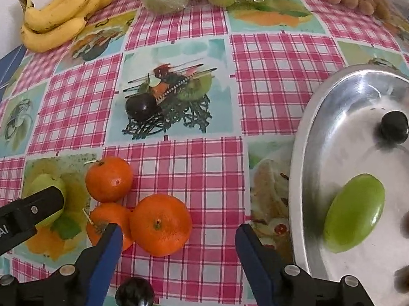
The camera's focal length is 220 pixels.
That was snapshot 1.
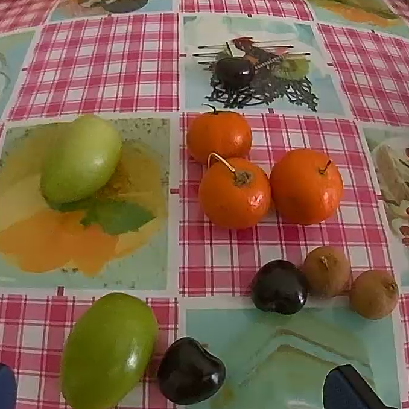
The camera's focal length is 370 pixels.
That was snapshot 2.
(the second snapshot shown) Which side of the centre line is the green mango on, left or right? left
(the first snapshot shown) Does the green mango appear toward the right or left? right
